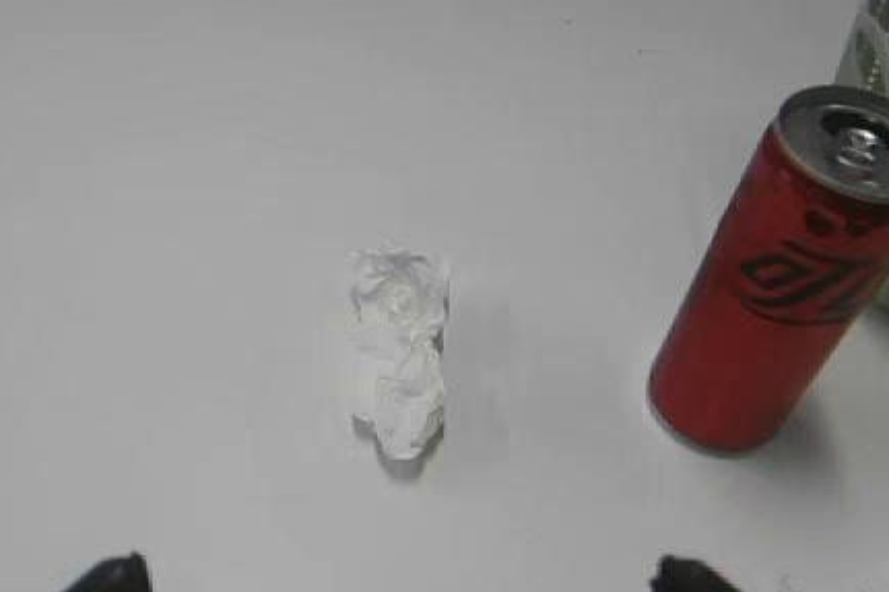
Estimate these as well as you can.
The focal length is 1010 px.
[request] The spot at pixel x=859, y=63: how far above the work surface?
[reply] 0.077 metres.
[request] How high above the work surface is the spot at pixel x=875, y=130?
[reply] 0.139 metres.
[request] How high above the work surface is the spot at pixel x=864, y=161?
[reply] 0.139 metres.
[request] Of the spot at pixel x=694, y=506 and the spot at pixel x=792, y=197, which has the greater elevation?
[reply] The spot at pixel x=792, y=197.
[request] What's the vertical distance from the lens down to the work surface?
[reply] 0.332 metres.
